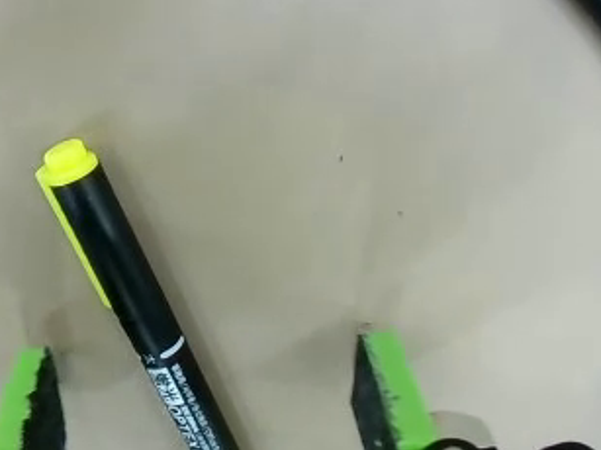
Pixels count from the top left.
Prompt: Say which is nearer to the lens: the point at <553, 308> or the thin black pen at <157, 355>. Answer in a sentence.
Response: I'd say the thin black pen at <157, 355>.

Prompt: Please compute the straight-line distance between the thin black pen at <157, 355> and the point at <455, 137>. I need it in mm. A rough figure will do. Answer in a sentence.
Response: I get 76 millimeters.

Prompt: For this image, determine the depth of the point at <568, 16>. I need it in mm. A rough figure will do. Tell me briefly.
Response: 136 millimeters, roughly.

Prompt: Say how far the point at <553, 308> is from the point at <478, 38>. I need it in mm. A rough figure will do. Tell me briefly.
Response: 71 millimeters

